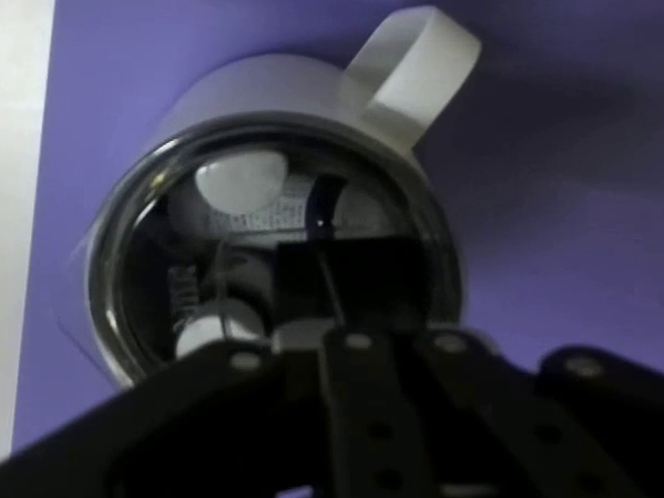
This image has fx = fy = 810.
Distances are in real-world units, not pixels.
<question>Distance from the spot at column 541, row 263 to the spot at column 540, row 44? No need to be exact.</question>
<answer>7 centimeters</answer>
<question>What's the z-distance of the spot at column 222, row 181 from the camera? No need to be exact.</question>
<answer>19 centimeters</answer>
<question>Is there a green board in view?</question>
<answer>no</answer>
